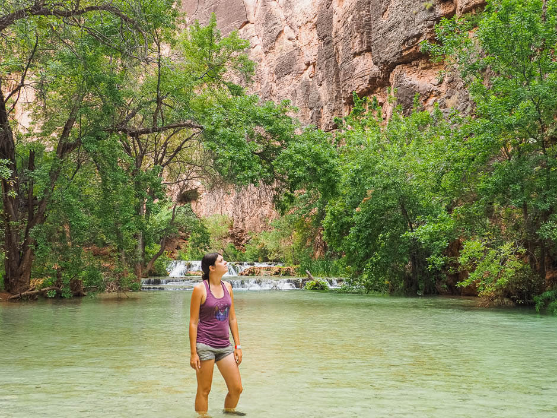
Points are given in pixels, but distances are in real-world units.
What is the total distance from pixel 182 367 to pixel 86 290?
49.6 feet

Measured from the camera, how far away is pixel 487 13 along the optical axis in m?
17.0

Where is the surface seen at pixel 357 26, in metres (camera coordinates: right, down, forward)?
(5.53, -12.79, 37.00)

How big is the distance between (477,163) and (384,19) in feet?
72.4

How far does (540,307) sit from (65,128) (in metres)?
15.6

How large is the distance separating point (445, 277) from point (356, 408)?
17.2 m

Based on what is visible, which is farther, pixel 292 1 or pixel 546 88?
pixel 292 1

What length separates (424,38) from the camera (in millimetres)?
30916

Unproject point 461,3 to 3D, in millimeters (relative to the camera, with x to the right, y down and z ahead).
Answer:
(9971, -11148, 28634)

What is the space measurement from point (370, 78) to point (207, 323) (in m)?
33.4

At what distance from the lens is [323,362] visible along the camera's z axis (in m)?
7.04

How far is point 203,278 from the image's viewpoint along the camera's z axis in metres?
4.50

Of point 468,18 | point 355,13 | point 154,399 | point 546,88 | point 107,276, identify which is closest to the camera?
point 154,399

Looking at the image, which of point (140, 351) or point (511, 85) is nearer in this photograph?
point (140, 351)

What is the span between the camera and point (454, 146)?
658 inches

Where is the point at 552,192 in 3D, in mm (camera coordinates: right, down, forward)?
(7008, -433, 13434)

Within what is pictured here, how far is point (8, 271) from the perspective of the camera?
1860cm

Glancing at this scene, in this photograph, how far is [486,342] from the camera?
8.73 m

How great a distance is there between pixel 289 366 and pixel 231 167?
10797 mm

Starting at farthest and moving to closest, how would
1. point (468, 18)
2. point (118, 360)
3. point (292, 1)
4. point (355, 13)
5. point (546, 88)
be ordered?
point (292, 1)
point (355, 13)
point (468, 18)
point (546, 88)
point (118, 360)

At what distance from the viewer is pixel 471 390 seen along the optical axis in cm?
536

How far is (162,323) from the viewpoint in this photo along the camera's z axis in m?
12.0

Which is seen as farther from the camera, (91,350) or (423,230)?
(423,230)
